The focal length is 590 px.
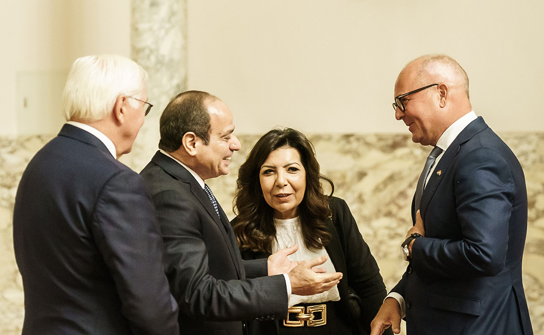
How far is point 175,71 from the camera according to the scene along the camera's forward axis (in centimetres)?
586

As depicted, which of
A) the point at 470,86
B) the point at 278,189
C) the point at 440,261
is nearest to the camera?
the point at 440,261

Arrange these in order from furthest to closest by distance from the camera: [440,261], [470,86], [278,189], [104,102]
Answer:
[470,86] > [278,189] > [440,261] > [104,102]

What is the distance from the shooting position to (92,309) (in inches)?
81.8

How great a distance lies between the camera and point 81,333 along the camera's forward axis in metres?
2.06

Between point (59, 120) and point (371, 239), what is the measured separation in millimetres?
3510

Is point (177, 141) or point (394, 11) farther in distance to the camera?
point (394, 11)

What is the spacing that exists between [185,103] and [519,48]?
3.85 metres

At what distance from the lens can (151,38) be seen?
5.78 metres

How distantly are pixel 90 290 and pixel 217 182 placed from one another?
159 inches

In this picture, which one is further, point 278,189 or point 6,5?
point 6,5

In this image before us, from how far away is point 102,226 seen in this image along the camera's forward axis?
6.60ft

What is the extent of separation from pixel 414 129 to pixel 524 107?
2.90 m

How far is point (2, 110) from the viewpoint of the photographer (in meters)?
6.27

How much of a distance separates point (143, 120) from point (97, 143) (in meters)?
0.28

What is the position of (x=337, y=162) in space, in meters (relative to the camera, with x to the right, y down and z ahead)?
(0.65, -0.05, 5.93)

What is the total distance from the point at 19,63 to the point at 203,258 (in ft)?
15.2

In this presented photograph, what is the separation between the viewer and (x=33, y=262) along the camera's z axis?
6.93 feet

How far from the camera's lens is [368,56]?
5.88 m

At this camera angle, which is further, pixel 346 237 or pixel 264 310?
pixel 346 237

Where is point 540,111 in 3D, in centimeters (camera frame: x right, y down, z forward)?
(248, -52, 551)

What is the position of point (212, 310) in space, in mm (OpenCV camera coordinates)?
(-254, 609, 2521)

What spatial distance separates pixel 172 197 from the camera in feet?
8.66
